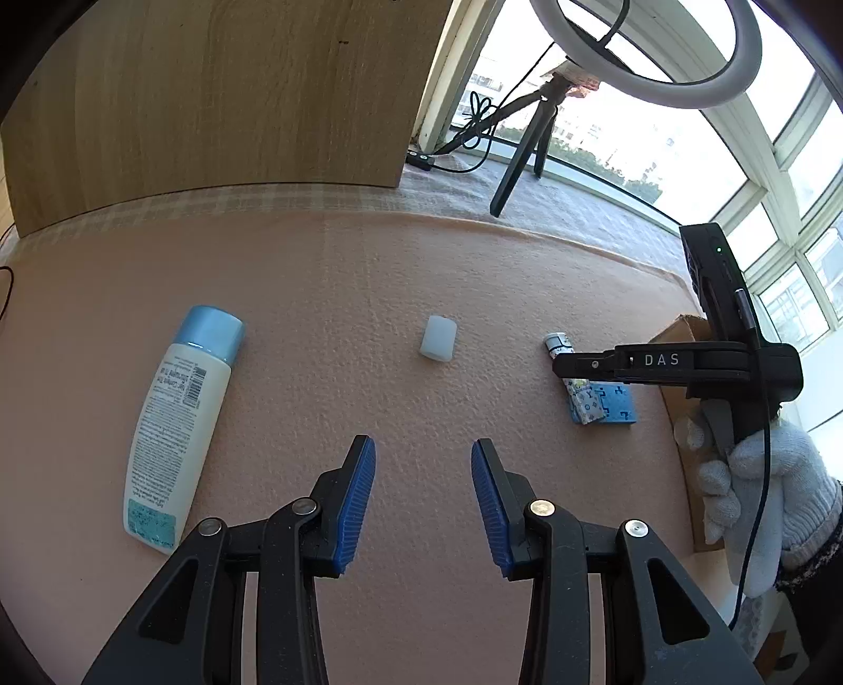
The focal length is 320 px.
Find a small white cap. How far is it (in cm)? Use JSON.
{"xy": [440, 334], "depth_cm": 22.1}
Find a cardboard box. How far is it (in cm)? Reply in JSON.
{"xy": [686, 329], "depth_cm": 25.3}
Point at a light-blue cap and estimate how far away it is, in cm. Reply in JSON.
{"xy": [209, 329], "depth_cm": 15.7}
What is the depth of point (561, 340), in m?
0.26
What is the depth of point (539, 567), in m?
0.06
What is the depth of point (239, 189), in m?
0.25
